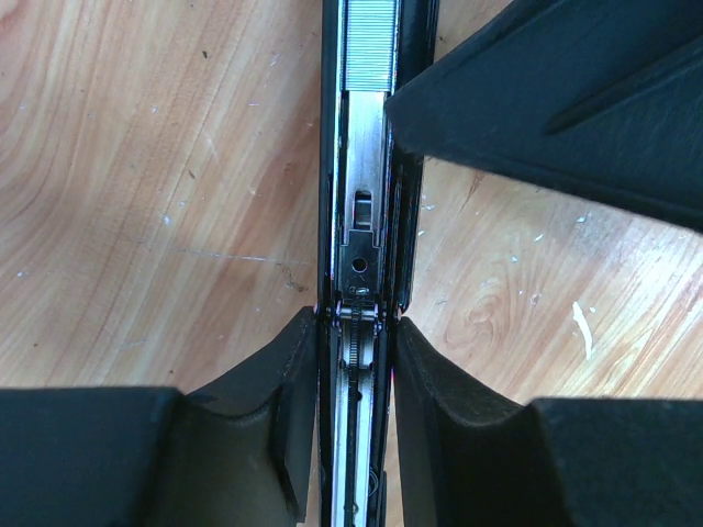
d(the spot at pixel x=152, y=17, the spot at pixel x=385, y=44) (cm) = 7.4
farther of the spot at pixel x=152, y=17 and the spot at pixel x=672, y=230 = spot at pixel x=672, y=230
the spot at pixel x=615, y=407 to the spot at pixel x=569, y=299 dist (cm) = 17.9
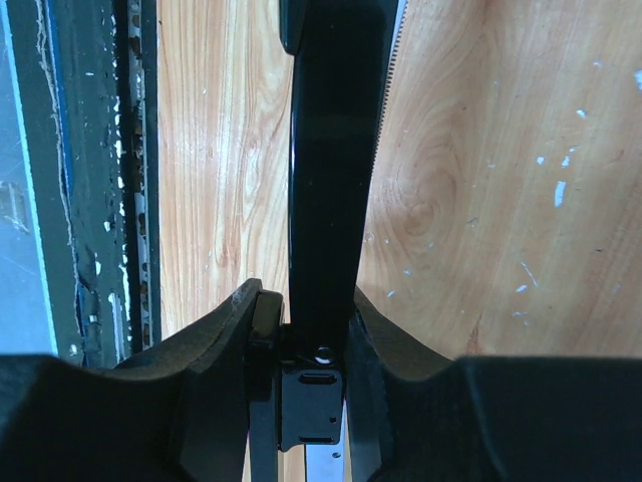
d(the spot at pixel x=313, y=43, the spot at pixel x=615, y=186) (cm) = 11.1
farther of the spot at pixel x=329, y=39 and the spot at pixel x=40, y=461 = spot at pixel x=329, y=39
the spot at pixel x=508, y=268 to the spot at pixel x=107, y=56 dist (cm) = 25.5
